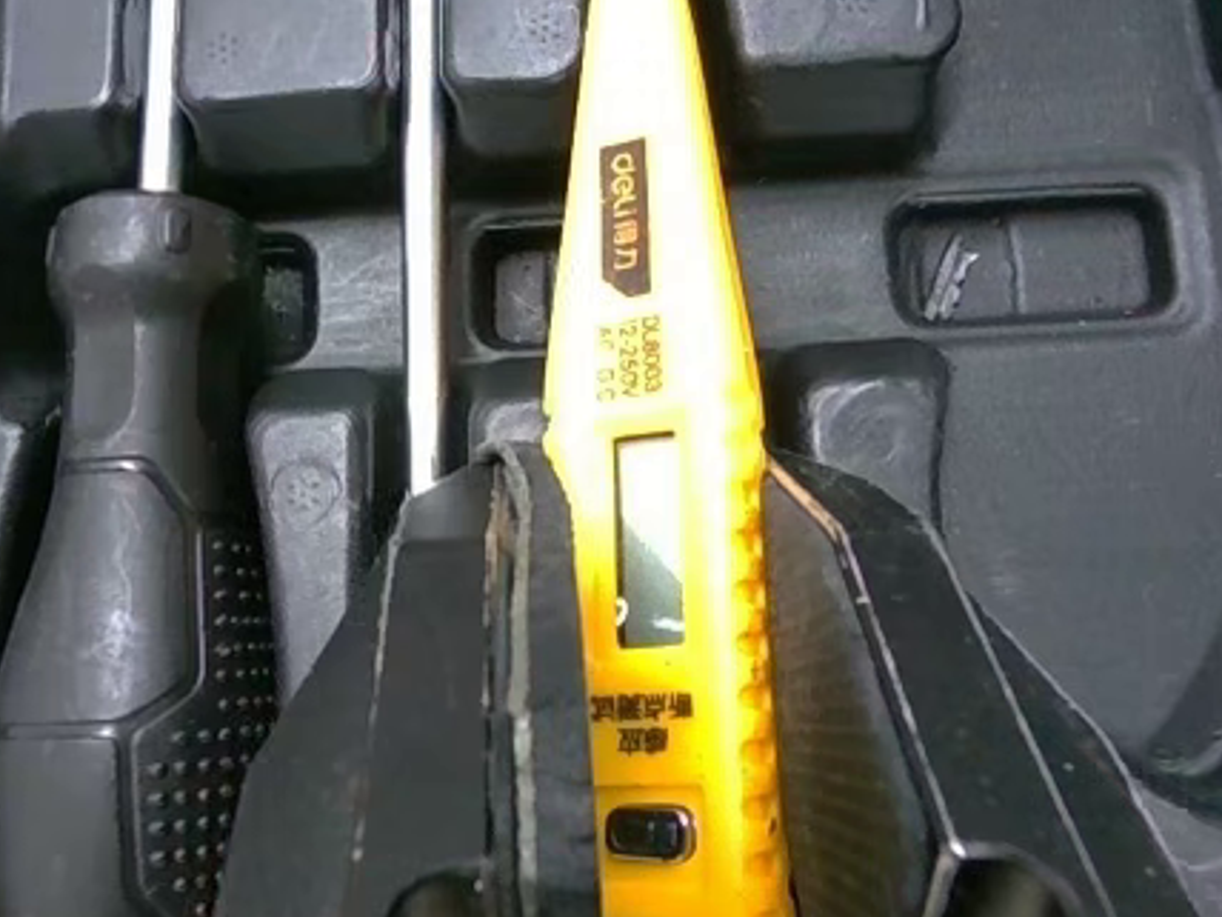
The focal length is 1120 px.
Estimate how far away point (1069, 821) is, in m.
0.06
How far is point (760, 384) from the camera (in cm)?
10.8
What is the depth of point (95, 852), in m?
0.09
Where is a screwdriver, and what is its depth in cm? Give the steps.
Location: (655, 444)
Endpoints: (550, 456), (760, 442)
Apparent size = √((760 - 550)² + (456 - 442)²) = 210 px
Real size ≈ 1.8 cm
Depth = focal length × real size / apparent size = 1120 × 1.8 / 210 = 9.6 cm
